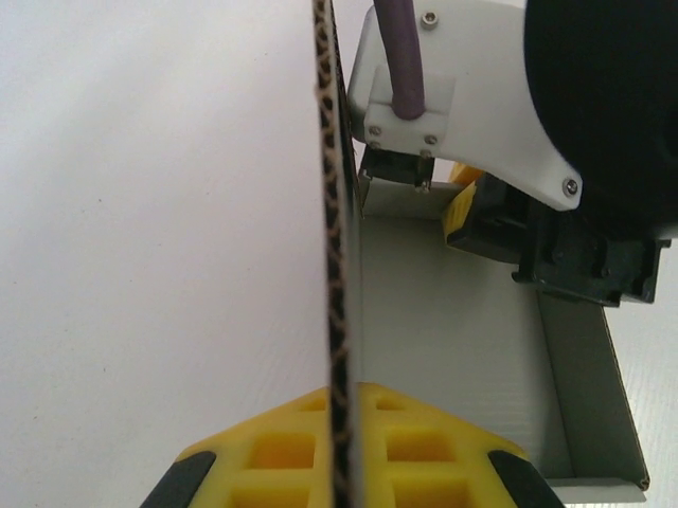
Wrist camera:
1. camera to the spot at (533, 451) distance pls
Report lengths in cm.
19.7 cm
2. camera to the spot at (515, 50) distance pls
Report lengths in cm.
10.9 cm
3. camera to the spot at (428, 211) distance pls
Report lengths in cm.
23.0 cm
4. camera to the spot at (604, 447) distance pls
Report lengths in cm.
17.7 cm
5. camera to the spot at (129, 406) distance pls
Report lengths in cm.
19.8 cm
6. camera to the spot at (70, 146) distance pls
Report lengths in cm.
25.7 cm
